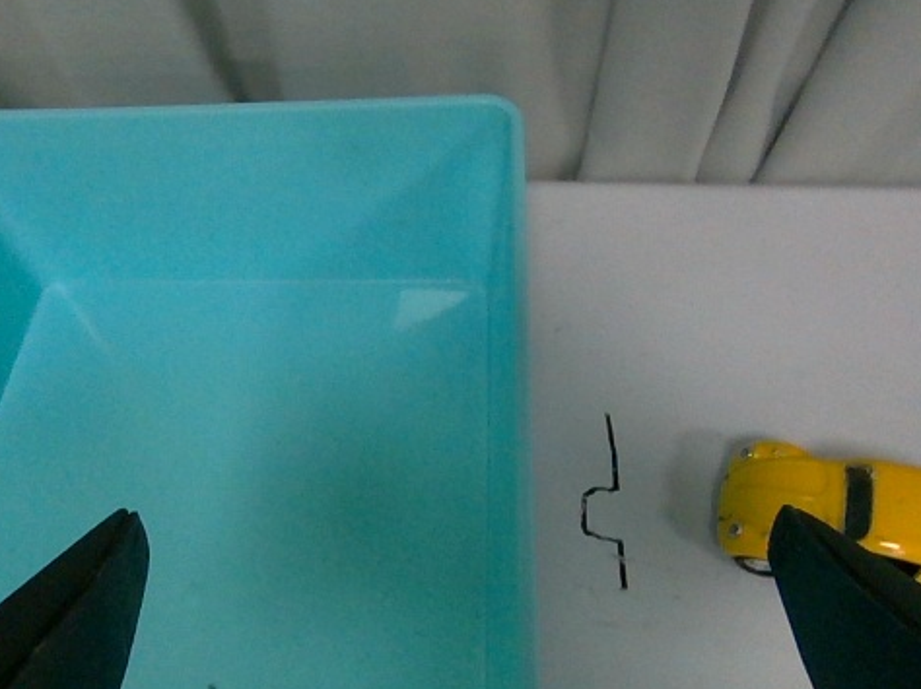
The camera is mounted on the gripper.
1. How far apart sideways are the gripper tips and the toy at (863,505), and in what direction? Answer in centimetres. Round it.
right 15 cm
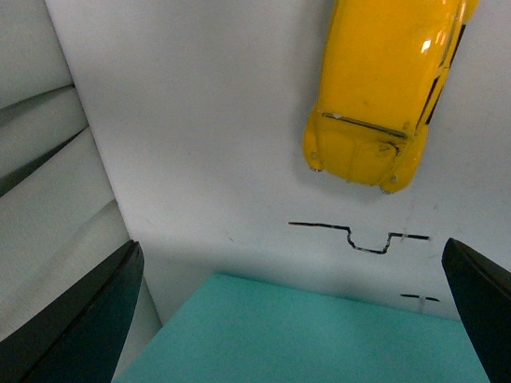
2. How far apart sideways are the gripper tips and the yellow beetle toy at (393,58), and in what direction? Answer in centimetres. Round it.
right 3 cm
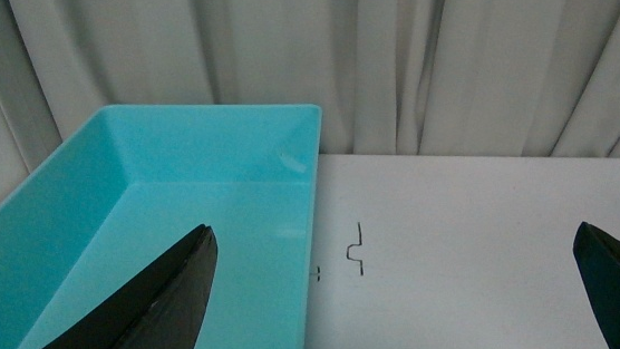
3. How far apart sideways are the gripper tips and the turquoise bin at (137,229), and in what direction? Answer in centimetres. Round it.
left 23 cm
